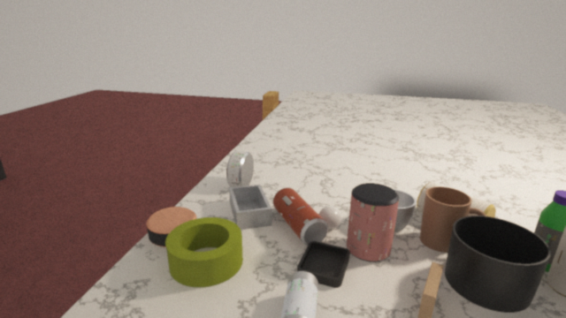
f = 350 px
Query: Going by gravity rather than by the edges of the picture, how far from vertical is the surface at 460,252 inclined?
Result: 0°
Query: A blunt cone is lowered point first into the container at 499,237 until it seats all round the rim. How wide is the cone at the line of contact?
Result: 11.5 cm
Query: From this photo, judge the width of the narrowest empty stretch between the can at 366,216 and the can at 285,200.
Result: 3.3 cm
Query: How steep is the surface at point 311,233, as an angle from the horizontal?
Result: 90°
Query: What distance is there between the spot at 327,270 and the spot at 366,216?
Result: 10.2 cm
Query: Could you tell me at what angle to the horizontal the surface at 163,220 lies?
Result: 0°
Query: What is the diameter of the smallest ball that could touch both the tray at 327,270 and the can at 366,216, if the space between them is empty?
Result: 0.7 cm
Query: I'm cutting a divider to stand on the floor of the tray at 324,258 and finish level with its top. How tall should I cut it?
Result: 1.1 cm
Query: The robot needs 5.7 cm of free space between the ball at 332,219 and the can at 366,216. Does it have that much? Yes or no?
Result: No
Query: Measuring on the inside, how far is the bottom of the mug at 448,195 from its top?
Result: 8.8 cm
